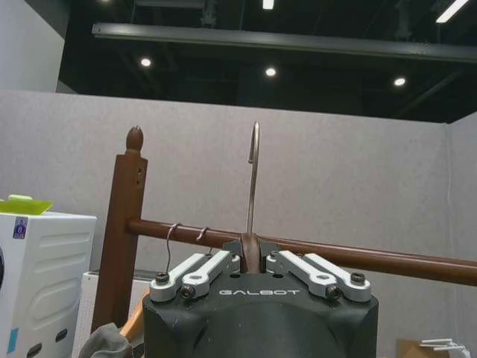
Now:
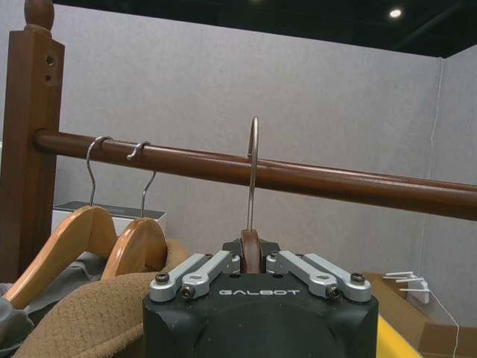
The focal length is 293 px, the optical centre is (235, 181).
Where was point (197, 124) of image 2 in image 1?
[222, 192]
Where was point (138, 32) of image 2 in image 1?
[171, 115]
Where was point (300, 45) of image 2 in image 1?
[313, 119]
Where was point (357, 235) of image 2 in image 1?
[385, 297]
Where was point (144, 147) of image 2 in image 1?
[206, 231]
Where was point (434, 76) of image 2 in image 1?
[442, 140]
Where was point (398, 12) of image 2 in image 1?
[402, 80]
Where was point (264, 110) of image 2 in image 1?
[284, 176]
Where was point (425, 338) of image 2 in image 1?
out of view
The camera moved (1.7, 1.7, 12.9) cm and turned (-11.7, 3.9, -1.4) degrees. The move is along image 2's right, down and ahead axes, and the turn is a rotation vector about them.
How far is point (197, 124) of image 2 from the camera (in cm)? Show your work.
In image 1: (222, 192)
Lens distortion: small
Without the rotation = (222, 192) rotated by (11.7, -3.9, 1.4) degrees = (202, 131)
Shift in y = 131 - 124 = 7 px, too small to triangulate
Depth by eye: about 180.2 cm
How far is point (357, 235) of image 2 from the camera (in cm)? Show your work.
In image 1: (385, 297)
Lens distortion: small
Without the rotation = (385, 297) rotated by (11.7, -3.9, 1.4) degrees = (351, 233)
Shift in x = 351 - 357 = -6 px, too small to triangulate
Depth by eye: about 188.1 cm
